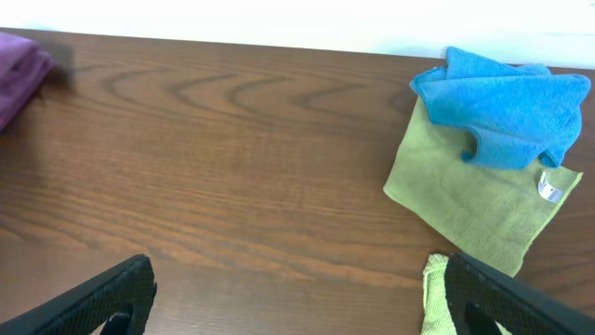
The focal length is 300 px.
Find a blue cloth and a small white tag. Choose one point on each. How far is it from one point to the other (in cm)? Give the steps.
Blue cloth: at (513, 103), depth ≈ 38.7 cm
Small white tag: at (550, 194), depth ≈ 37.1 cm
Difference across the image ≈ 12.0 cm
Depth difference = 38.7 - 37.1 = 1.6 cm
Total distance = √(difference across the image² + depth difference²) = √(12.0² + 1.6²) = 12.1 cm
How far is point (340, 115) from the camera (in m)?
0.44
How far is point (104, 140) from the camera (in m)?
0.44
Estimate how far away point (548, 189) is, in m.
0.37
